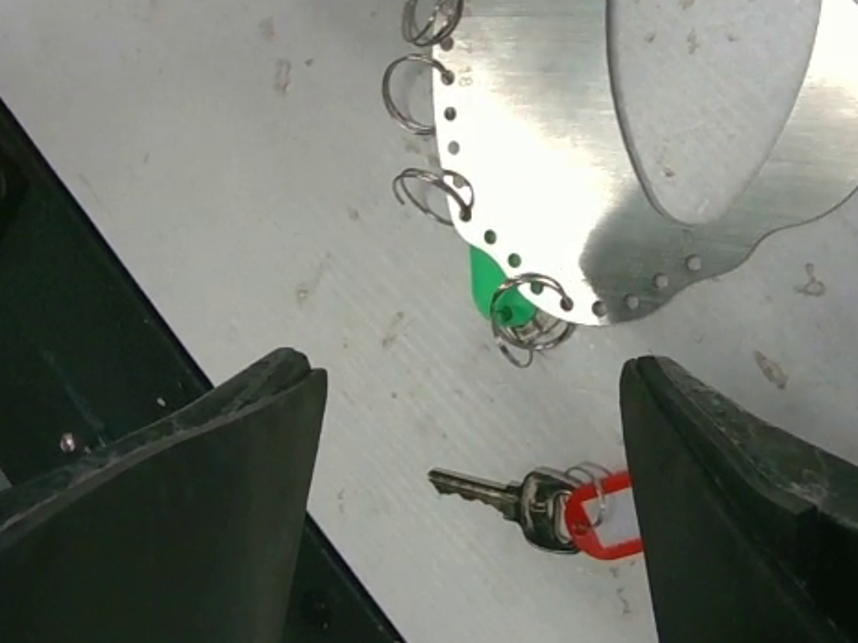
[request] quick one: in the image, would the silver key near (526, 499) go down or up to get to the green tag?
[reply] up
[request] Should the red-tagged key near (601, 512) go down or up in the frame in order to reach the green tag?
[reply] up
[request] As the picture shows it, must the red-tagged key near (601, 512) be moved right or left so that it lines up with the unmoving gripper?
[reply] left
[request] Moving left or right — which one takes the gripper away from the silver key near (526, 499)?
[reply] left
